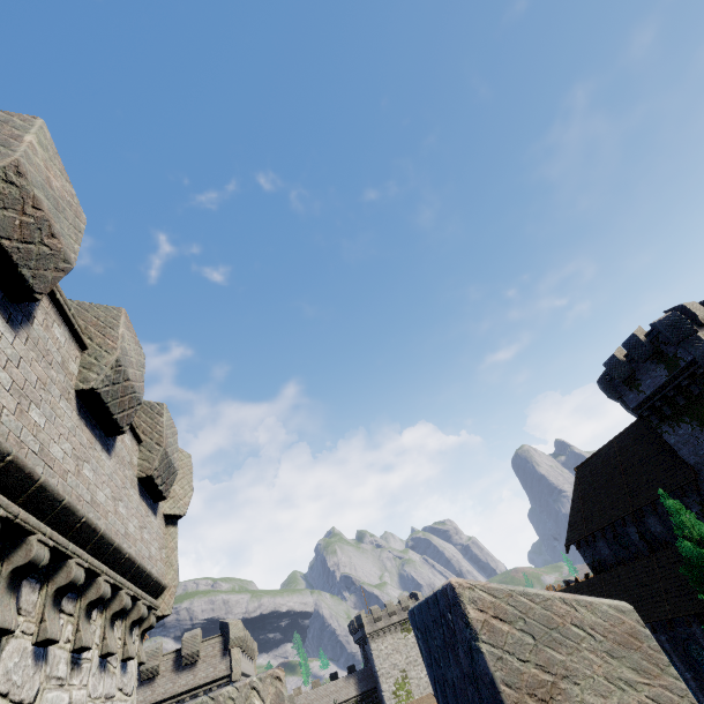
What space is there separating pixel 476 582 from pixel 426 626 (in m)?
0.87

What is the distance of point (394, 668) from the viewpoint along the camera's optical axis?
56.6m

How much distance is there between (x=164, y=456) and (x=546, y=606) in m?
7.86

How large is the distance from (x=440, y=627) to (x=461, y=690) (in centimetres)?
38

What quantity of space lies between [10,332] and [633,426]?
38419mm

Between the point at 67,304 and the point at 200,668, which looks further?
the point at 200,668

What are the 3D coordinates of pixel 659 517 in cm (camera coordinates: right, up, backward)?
(2239, -1205, -2673)

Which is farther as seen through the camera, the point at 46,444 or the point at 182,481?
the point at 182,481

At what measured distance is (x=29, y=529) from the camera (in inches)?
160

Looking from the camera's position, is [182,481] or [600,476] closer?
[182,481]

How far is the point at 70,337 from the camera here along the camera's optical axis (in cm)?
555

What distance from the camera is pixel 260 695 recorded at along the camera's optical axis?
12.7 feet

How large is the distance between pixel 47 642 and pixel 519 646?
527cm

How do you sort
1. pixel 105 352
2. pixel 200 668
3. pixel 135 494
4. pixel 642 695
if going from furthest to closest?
pixel 200 668 → pixel 135 494 → pixel 105 352 → pixel 642 695

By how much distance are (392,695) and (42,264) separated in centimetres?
7274

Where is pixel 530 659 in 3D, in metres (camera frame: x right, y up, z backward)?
(1.13, -1.94, -2.34)

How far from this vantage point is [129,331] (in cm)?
672

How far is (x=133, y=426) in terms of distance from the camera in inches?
300

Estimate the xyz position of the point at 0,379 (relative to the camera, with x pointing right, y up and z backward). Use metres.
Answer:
(-3.59, -0.28, -3.81)

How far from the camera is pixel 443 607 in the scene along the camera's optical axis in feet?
8.98

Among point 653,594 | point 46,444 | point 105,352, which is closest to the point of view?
point 46,444

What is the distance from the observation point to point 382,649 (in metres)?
58.1

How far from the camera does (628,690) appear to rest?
2.29 meters
